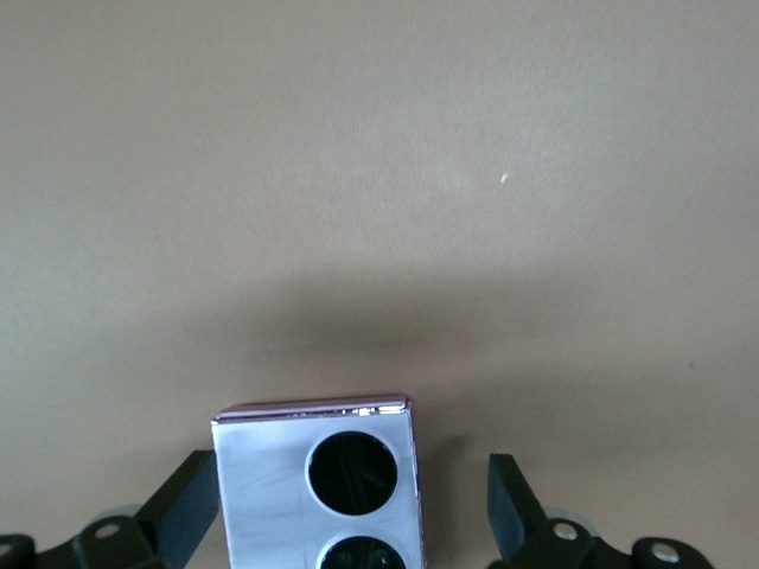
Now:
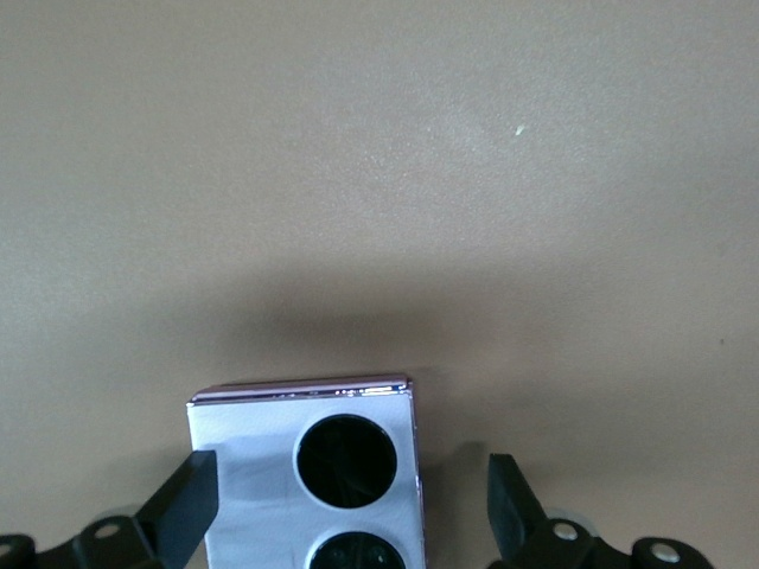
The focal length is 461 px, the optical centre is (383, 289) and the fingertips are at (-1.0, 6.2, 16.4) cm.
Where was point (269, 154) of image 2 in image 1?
[282, 200]
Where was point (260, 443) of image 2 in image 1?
[276, 457]
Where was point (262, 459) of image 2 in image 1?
[278, 471]
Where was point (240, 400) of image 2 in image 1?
[258, 418]
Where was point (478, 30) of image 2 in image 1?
[466, 90]
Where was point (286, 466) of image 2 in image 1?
[299, 477]
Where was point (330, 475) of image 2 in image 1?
[338, 485]
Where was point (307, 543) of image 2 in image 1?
[318, 547]
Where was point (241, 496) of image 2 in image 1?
[259, 504]
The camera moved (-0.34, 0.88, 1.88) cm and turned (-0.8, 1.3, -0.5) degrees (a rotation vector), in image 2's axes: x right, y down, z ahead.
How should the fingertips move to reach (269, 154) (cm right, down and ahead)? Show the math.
Same point in image 1: (282, 200)
Lens distortion: small
Corrected for the turn = (282, 200) rotated by (0.8, -1.3, 0.5) degrees = (271, 192)
Shift in y = 192 − 154 = 38 px
Pixels from centre = 192 − 289 = -97 px
Depth = (focal length × move down − pixels from centre × move ahead) / shift = (461 × 0.88 − (-97) × 1.88) / 38 = (405.68 − (-182.36)) / 38 = 588.04 / 38 = 15.5 cm
Right of the camera = (x − centre x) × depth / focal length = (269 − 383) × 15.5 / 461 = -3.8 cm
Down from the camera = (y − centre y) × depth / focal length = (154 − 289) × 15.5 / 461 = -4.5 cm
From the fingertips = (right, down, depth) − fingertips = (-3.8, -4.5, 15.5) − (-1.0, 6.2, 16.4) = (-2.8, -10.7, -0.9) cm
Would closing now pinch that exact spot? no
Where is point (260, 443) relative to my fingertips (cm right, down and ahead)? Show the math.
Same point in image 1: (276, 457)
Lens distortion: small
Corrected for the turn = (276, 457) rotated by (0.8, -1.3, 0.5) degrees = (264, 450)
Shift in y = 450 − 443 = 7 px, too small to triangulate
Depth by eye ≈ 14.8 cm
Right of the camera = (x − centre x) × depth / focal length = (260 − 383) × 14.8 / 461 = -3.9 cm
Down from the camera = (y − centre y) × depth / focal length = (443 − 289) × 14.8 / 461 = 4.9 cm
From the fingertips = (right, down, depth) − fingertips = (-3.9, 4.9, 14.8) − (-1.0, 6.2, 16.4) = (-2.9, -1.3, -1.6) cm
Would closing now pinch that exact spot? maybe
